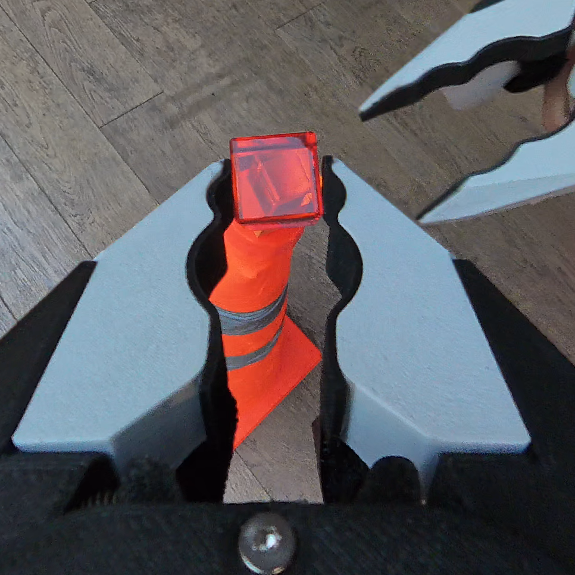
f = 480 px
* **larger camera distance point (557,24) or point (450,434):** Point (557,24).
* **point (485,415) distance to camera:** 2.8 inches.
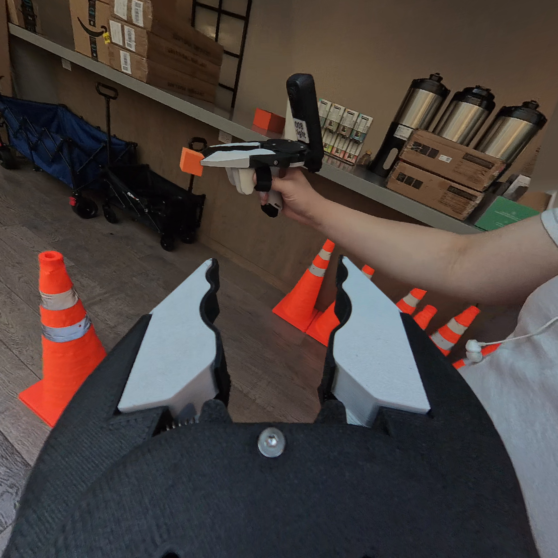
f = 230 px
* **larger camera distance point (233,199) or point (308,43):** Point (308,43).
* **point (135,365) distance to camera:** 2.8 inches.
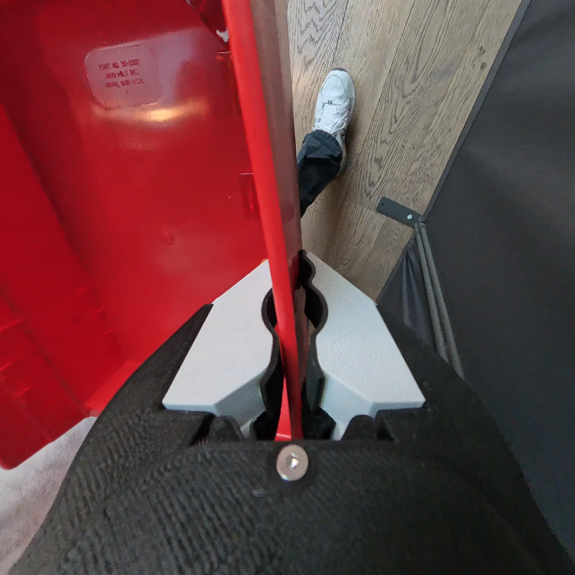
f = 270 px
* **larger camera distance point (551,303) or point (6,51):** Point (551,303).
* **point (572,438) distance to camera:** 8.3 inches.
